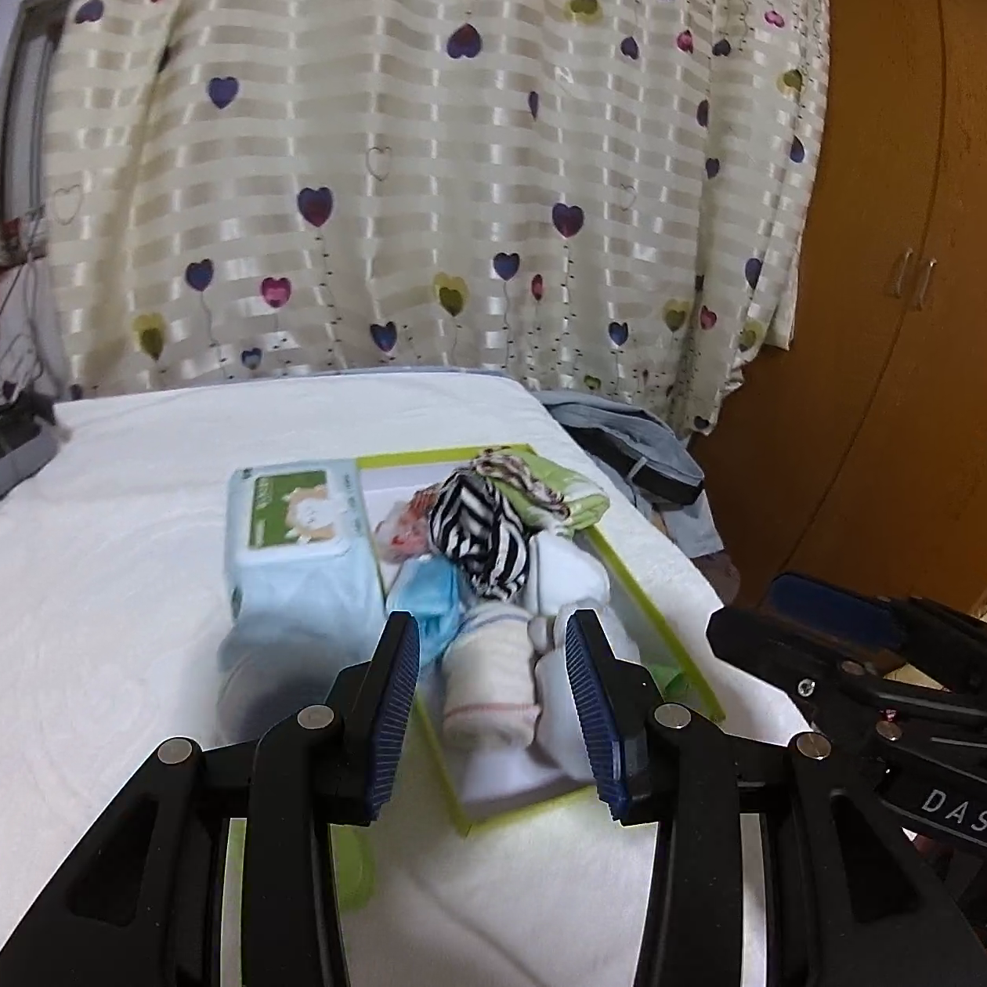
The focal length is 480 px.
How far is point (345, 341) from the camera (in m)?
0.727
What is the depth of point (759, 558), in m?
0.995
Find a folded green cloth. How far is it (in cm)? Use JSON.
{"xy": [553, 489], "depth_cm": 32.9}
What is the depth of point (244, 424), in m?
0.445
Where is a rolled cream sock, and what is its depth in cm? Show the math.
Position in the image: (489, 688)
Edges: (443, 681), (534, 677)
Apparent size = √((534 − 443)² + (681 − 677)²) = 91 px
Actual size ≈ 4.4 cm
Depth = focal length × actual size / apparent size = 480 × 4.4 / 91 = 23.2 cm
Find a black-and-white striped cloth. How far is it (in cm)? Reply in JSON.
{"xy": [481, 533], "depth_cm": 27.5}
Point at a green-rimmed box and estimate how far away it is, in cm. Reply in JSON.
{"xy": [655, 635], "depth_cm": 28.0}
